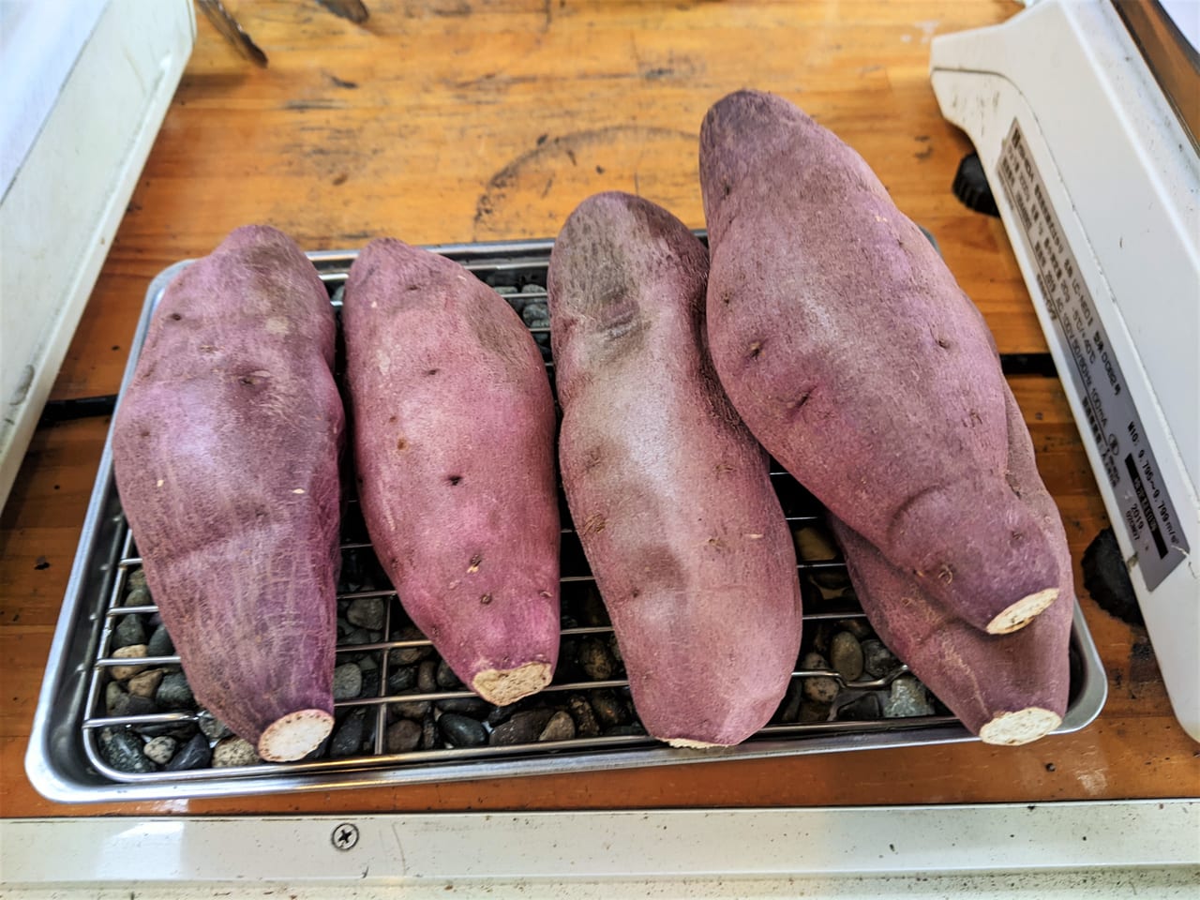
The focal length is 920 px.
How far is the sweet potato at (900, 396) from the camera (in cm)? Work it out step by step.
Edge pixels: (699, 134), (1053, 604)
True span: about 15.9 cm
Span in the image = sqrt((1053 - 699)^2 + (604 - 134)^2) = 588 px
Depth = focal length * true span / span in the image = 920 * 15.9 / 588 = 24.9 cm
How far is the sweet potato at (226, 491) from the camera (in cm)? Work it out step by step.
Edge pixels: (265, 225), (265, 757)
True span: about 15.2 cm
Span in the image = 757 - 225 = 532 px
Depth = focal length * true span / span in the image = 920 * 15.2 / 532 = 26.3 cm
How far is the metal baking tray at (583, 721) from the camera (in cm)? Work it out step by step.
Edge pixels: (33, 788), (958, 721)
True span: about 27.8 cm
Span in the image = sqrt((958 - 33)^2 + (788 - 721)^2) = 927 px
Depth = focal length * true span / span in the image = 920 * 27.8 / 927 = 27.6 cm
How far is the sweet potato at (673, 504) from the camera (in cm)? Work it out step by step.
Edge pixels: (583, 201), (743, 741)
True span: about 16.0 cm
Span in the image = sqrt((743 - 583)^2 + (741 - 201)^2) = 563 px
Depth = focal length * true span / span in the image = 920 * 16.0 / 563 = 26.1 cm
